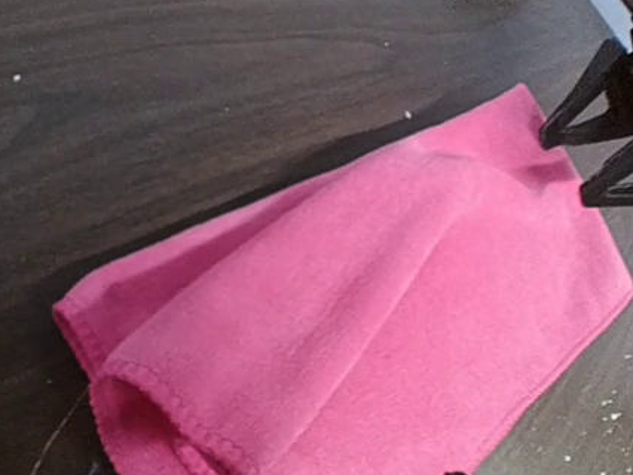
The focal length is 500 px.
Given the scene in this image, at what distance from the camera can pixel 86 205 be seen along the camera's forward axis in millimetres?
170

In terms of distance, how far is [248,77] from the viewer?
229 mm

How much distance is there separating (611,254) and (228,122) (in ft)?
0.81

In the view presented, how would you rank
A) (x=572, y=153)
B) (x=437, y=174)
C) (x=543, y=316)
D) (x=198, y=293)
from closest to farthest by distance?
(x=198, y=293), (x=437, y=174), (x=543, y=316), (x=572, y=153)

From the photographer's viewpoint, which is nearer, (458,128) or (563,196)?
(458,128)

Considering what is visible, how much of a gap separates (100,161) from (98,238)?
3.2cm

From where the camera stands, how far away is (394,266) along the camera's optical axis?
0.19 metres

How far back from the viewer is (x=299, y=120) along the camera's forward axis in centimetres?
23.3

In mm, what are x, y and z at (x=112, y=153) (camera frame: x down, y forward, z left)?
(-33, 182, 79)

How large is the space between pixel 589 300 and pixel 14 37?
327mm

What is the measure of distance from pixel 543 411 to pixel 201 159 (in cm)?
21.6

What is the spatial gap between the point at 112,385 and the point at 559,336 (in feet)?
0.72

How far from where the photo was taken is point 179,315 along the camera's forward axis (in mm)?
143

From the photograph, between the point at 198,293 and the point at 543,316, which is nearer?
the point at 198,293

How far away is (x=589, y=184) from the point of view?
240mm

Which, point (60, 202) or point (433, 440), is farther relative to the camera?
point (433, 440)

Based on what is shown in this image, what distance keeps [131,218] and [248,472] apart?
10.2cm

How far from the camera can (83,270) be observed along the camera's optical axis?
16.1 cm

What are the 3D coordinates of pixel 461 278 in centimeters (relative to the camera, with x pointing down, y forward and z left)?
(1.9, 22.5, -6.7)

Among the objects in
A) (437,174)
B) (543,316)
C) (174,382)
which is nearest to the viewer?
(174,382)

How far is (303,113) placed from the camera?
9.27 inches

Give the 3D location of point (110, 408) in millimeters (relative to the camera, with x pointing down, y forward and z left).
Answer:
(52, 135, 61)

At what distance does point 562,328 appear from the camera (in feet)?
0.81
